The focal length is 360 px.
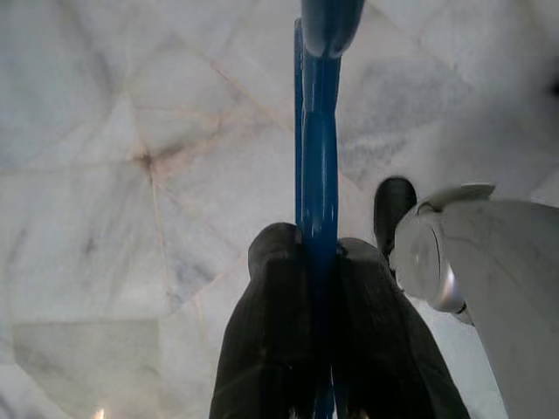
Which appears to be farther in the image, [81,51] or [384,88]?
[81,51]

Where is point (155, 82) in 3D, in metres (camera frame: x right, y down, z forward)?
(-0.250, -0.258, 0.692)

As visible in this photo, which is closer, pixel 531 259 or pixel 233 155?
pixel 531 259

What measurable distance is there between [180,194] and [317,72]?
0.634 meters

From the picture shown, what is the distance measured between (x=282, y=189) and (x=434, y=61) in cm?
33.8

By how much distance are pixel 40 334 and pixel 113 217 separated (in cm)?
31.2

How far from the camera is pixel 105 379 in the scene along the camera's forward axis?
0.733 metres

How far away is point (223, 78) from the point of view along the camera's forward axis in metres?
0.660

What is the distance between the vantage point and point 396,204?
22.91 inches

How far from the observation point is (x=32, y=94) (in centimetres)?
77.9

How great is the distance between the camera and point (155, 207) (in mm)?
688

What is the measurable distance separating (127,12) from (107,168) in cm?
31.3

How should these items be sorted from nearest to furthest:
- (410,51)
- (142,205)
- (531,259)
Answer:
(531,259)
(410,51)
(142,205)

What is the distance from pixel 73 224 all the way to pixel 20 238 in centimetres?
13.6

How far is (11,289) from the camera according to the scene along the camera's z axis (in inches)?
29.92

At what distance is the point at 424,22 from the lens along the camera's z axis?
589 millimetres

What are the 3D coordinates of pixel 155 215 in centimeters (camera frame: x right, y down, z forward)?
(-24.8, 0.5, 68.9)

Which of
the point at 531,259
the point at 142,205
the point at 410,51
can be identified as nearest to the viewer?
the point at 531,259

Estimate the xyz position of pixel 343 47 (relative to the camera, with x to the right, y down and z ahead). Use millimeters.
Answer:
(13, -34, 72)

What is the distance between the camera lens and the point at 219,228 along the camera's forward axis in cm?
66.7

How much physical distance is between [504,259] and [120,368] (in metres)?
0.772

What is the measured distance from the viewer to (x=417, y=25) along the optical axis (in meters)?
0.590

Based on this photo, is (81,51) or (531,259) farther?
(81,51)
